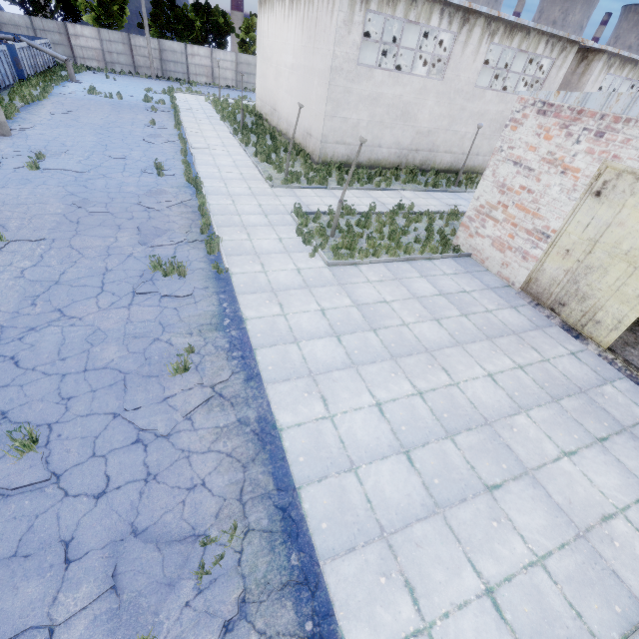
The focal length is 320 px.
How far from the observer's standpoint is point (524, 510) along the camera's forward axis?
5.07 m

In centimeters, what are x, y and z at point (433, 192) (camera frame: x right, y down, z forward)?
(654, -728, 1827)

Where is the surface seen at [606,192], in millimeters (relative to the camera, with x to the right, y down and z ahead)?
(7300, -3237, 8125)

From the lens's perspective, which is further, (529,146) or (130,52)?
(130,52)

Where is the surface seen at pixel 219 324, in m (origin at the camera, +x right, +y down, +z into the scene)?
(-2.29, 0.13, 7.29)

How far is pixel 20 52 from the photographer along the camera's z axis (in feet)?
80.7

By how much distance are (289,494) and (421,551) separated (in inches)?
78.5

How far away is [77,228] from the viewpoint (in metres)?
9.60

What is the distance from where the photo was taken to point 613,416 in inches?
272

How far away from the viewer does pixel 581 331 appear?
905 centimetres

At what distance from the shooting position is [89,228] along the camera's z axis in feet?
31.8

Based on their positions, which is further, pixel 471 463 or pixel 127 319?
pixel 127 319

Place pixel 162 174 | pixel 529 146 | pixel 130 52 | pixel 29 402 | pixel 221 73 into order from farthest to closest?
pixel 221 73 → pixel 130 52 → pixel 162 174 → pixel 529 146 → pixel 29 402

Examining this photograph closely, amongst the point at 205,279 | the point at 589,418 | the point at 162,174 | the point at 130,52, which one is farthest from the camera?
the point at 130,52

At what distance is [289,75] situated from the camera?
21.1m

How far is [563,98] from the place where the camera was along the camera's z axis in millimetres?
8531

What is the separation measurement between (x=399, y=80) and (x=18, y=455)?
21.6m

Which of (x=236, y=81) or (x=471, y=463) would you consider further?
(x=236, y=81)

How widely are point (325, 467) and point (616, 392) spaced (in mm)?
7310

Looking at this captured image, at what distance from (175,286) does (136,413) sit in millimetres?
3720

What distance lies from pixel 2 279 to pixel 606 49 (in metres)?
32.9

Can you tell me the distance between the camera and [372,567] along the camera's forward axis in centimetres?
420

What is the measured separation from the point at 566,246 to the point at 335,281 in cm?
665
